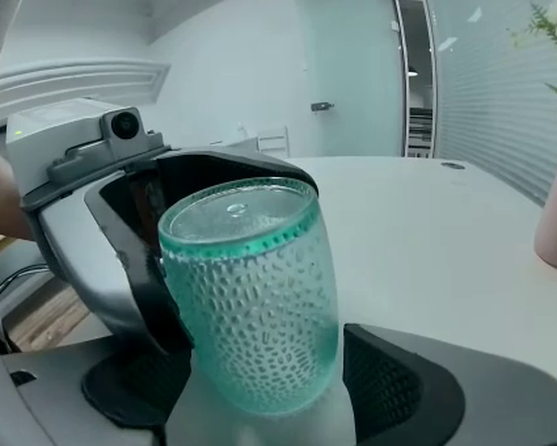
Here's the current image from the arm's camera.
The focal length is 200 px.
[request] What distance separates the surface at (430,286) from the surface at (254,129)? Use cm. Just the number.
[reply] 230.3
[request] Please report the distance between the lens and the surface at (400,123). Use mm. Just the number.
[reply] 1595
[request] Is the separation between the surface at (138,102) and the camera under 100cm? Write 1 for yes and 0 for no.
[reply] 0
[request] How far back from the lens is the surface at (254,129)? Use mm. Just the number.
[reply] 2120
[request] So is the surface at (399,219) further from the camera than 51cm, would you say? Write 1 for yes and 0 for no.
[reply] 0
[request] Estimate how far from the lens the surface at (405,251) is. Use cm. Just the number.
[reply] 19.5
